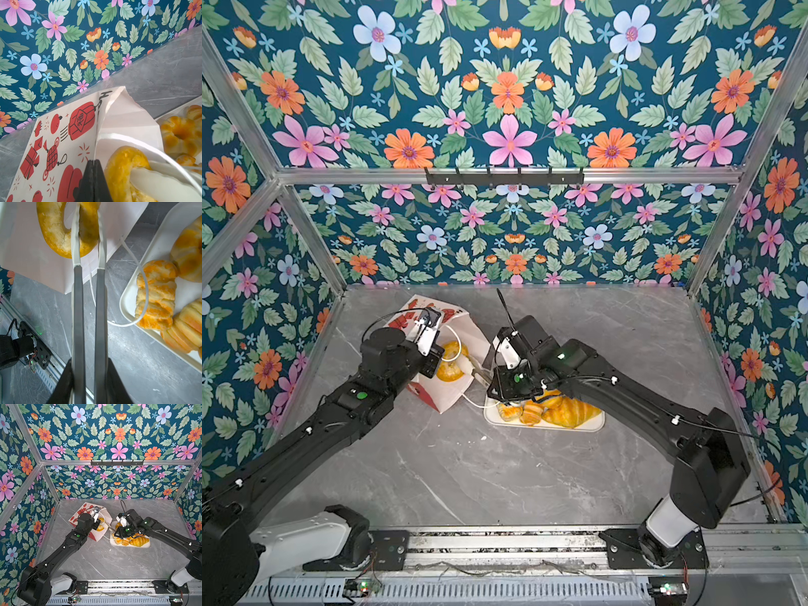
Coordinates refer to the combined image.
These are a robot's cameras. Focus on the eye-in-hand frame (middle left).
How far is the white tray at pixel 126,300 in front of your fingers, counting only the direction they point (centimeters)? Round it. 16
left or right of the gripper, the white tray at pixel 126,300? right
